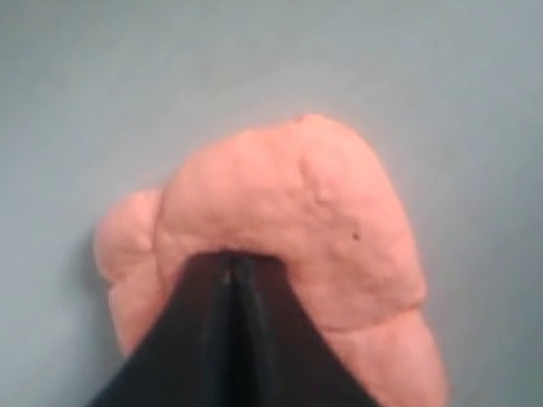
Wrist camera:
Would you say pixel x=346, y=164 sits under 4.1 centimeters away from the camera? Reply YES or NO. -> NO
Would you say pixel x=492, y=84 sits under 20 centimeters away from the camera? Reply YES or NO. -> YES
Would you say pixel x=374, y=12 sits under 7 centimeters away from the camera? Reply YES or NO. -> NO
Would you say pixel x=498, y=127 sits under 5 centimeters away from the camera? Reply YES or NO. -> NO
